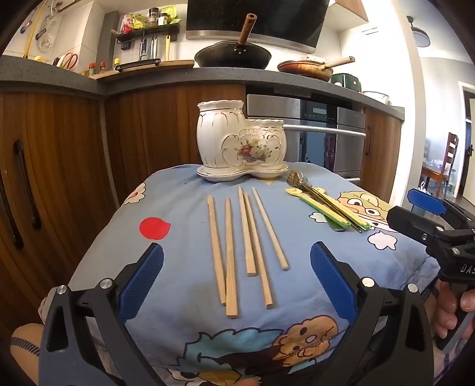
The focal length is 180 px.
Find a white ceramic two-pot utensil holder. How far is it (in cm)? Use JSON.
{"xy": [240, 142], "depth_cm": 31.1}
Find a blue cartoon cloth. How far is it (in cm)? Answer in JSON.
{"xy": [178, 237], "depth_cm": 18.1}
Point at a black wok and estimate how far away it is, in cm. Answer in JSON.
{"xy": [234, 53], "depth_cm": 57.9}
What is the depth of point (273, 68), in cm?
100.2
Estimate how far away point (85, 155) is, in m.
0.361
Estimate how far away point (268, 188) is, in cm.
31.4
